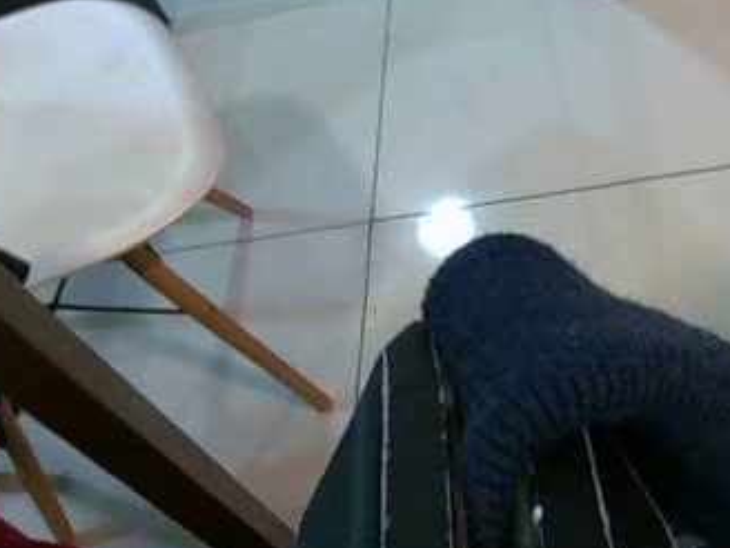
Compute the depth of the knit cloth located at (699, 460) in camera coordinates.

About 8.4 centimetres.

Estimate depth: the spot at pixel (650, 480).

About 8.7 centimetres.

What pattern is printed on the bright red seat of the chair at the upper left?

The seat of that chair is white rather than bright red, and no printed pattern is visible on it.

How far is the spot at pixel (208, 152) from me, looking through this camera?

About 85.8 centimetres.

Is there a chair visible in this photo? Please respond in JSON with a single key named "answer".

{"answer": "yes"}

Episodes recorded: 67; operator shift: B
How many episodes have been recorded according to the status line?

67 episodes

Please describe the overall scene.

The photo looks down on a pale, glossy tiled floor with a bright reflection of light. A white chair with wooden legs stands at the upper left, and a dark diagonal beam or table edge crosses the lower left. In the lower right, a dark blue ribbed knit item lies over dark parts with pale lines along them.

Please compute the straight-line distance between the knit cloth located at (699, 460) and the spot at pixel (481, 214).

About 112.4 centimetres.

